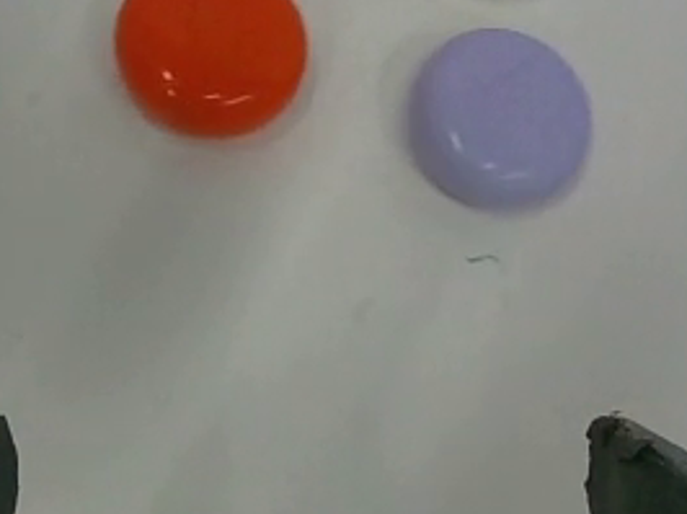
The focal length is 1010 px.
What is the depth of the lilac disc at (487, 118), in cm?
26.5
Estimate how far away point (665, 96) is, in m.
0.29
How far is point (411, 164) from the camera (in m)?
0.27
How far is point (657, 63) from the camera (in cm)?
29.5
